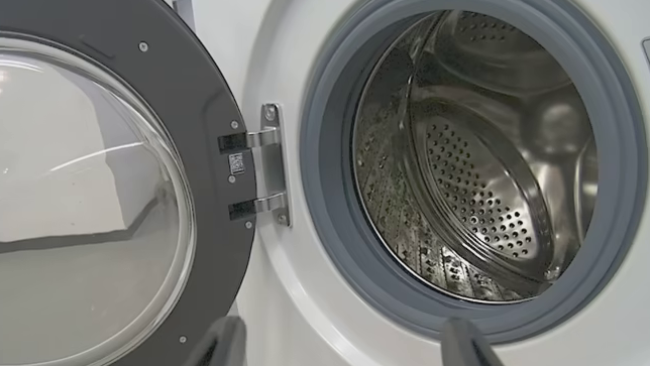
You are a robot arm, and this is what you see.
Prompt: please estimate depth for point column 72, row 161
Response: Approximately 0.447 m

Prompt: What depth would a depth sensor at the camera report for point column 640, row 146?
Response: Approximately 0.373 m

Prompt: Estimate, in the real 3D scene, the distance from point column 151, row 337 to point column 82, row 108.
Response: Approximately 0.246 m

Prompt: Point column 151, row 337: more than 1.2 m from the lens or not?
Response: No

